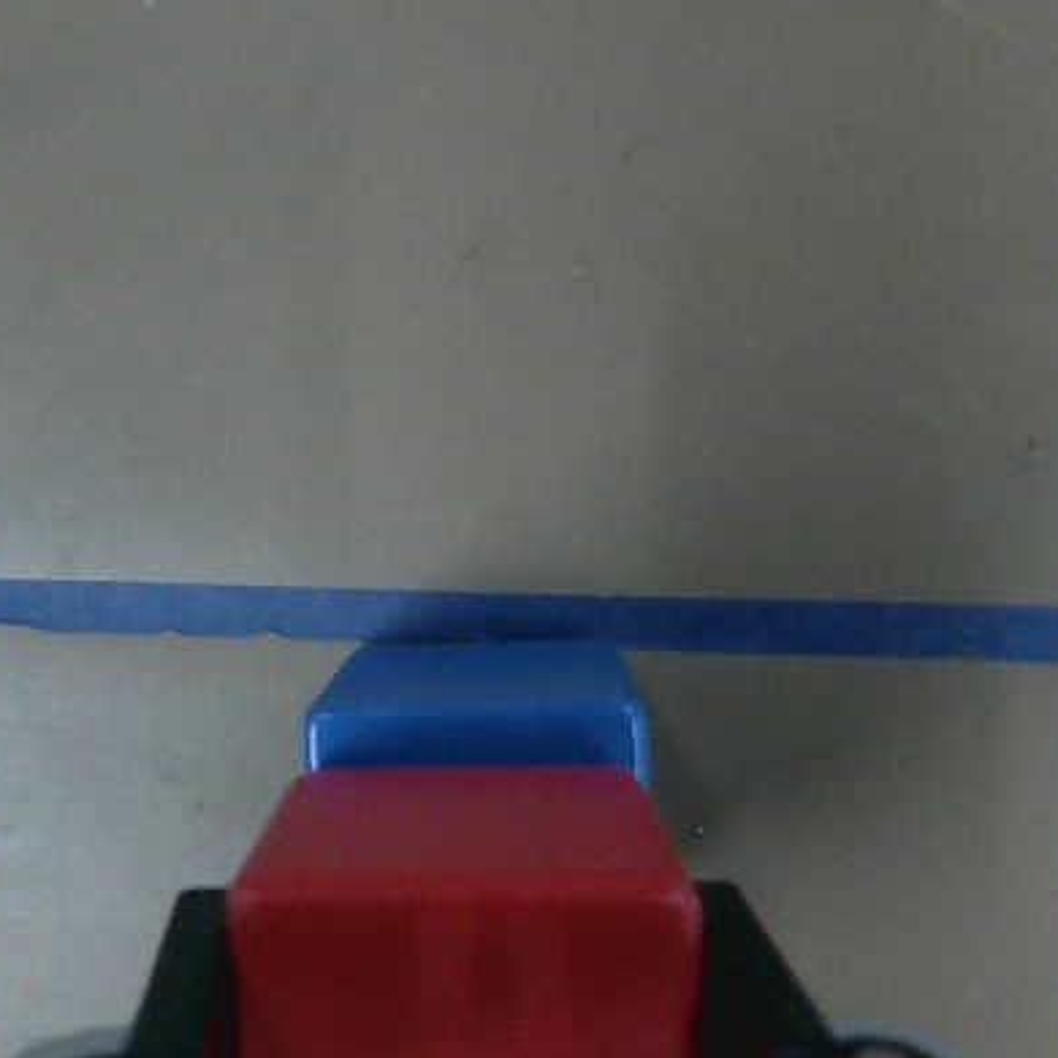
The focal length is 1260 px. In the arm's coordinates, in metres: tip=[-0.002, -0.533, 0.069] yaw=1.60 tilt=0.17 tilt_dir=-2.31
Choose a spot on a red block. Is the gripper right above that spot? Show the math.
Red block: pixel (467, 934)
Where the gripper would land: (453, 953)
Error right in the image ≈ 0.003 m
Error up in the image ≈ 0.010 m
Image right, in the arm's axes = (cos(yaw), sin(yaw)) = (cos(1.60), sin(1.60)) = (-0.029, 1.000)
Image up, in the arm's axes = (-sin(yaw), cos(yaw)) = (-1.000, -0.029)
Move = error right * image right + error up * image up = 0.003 * (-0.029, 1.000) + 0.010 * (-1.000, -0.029) = (-0.010, 0.003) m
Goal = tip + move = (-0.002, -0.533) + (-0.010, 0.003) = (-0.012, -0.530) m
Length of the move = sqrt((-0.010)^2 + 0.003^2) = 0.010 m
Lined up (within 0.02 m)? 0.010 < 0.02, so yes
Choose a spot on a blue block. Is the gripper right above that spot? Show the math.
Blue block: pixel (478, 706)
Where the gripper would land: (453, 953)
Error right in the image ≈ 0.004 m
Error up in the image ≈ 0.028 m
Image right, in the arm's axes = (cos(yaw), sin(yaw)) = (cos(1.60), sin(1.60)) = (-0.029, 1.000)
Image up, in the arm's axes = (-sin(yaw), cos(yaw)) = (-1.000, -0.029)
Move = error right * image right + error up * image up = 0.004 * (-0.029, 1.000) + 0.028 * (-1.000, -0.029) = (-0.028, 0.003) m
Goal = tip + move = (-0.002, -0.533) + (-0.028, 0.003) = (-0.030, -0.530) m
Length of the move = sqrt((-0.028)^2 + 0.003^2) = 0.028 m
Lined up (within 0.02 m)? 0.028 >= 0.02, so no
